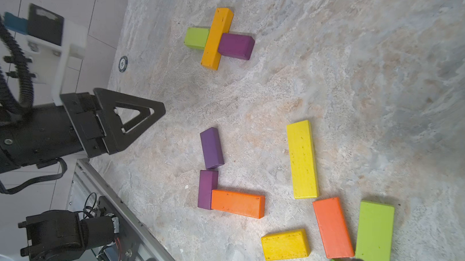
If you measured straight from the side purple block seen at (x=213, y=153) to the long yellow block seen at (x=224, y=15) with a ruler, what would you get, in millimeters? 220 mm
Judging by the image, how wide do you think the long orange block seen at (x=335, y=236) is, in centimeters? 3.0 cm
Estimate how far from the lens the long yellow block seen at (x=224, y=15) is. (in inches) 12.9 in
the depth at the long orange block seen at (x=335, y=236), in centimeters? 21.9 cm
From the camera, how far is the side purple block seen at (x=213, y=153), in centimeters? 32.2 cm
